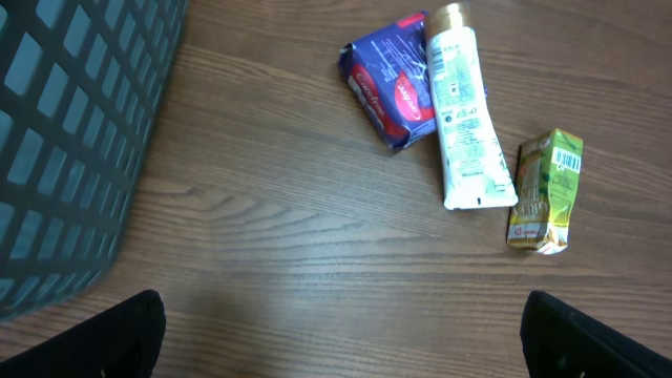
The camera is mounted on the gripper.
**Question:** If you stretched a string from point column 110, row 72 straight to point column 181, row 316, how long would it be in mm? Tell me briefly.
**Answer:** The estimated distance from point column 181, row 316 to point column 110, row 72 is 221mm.

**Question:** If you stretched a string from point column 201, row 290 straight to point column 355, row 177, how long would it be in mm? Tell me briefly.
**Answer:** The estimated distance from point column 355, row 177 to point column 201, row 290 is 197mm.

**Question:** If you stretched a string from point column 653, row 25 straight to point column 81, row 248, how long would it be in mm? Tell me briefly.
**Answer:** The estimated distance from point column 81, row 248 to point column 653, row 25 is 797mm.

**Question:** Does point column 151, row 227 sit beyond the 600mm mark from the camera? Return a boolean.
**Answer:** false

